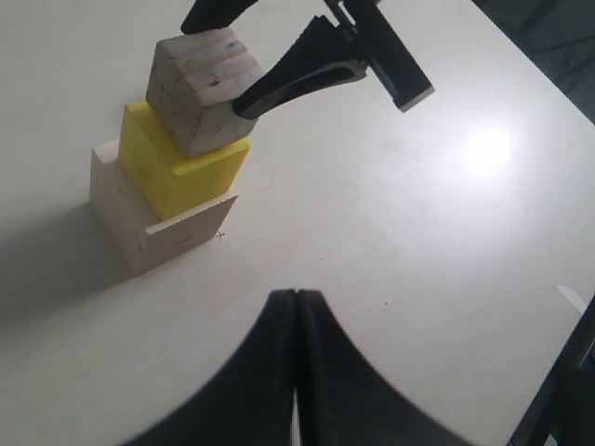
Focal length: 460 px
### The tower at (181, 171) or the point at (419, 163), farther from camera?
The point at (419, 163)

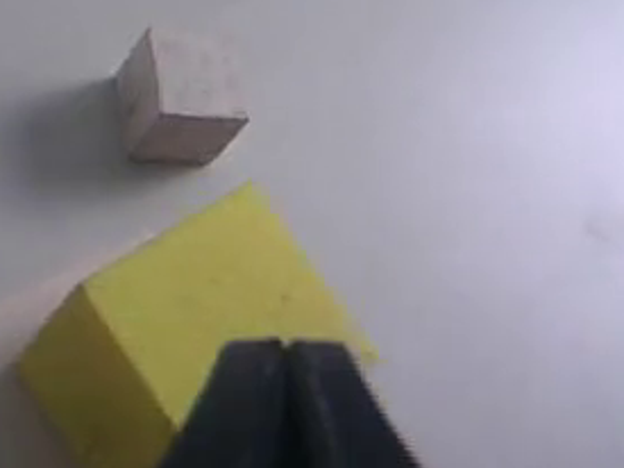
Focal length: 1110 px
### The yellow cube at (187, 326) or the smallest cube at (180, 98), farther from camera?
The smallest cube

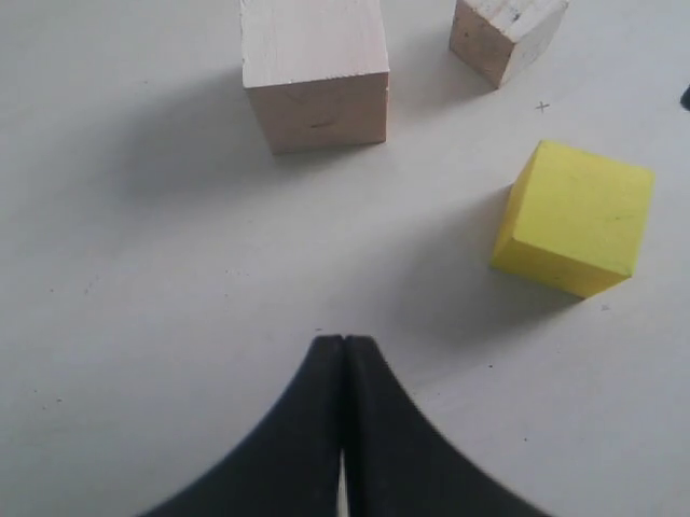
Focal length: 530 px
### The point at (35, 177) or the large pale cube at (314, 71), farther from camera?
The point at (35, 177)

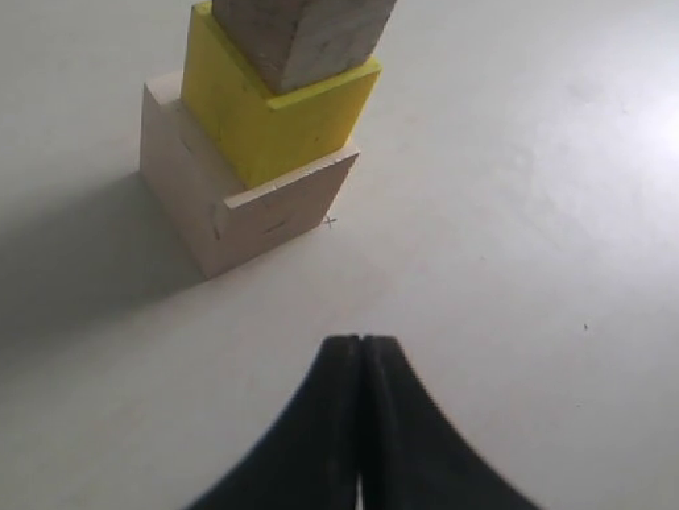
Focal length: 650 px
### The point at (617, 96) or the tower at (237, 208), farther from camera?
The point at (617, 96)

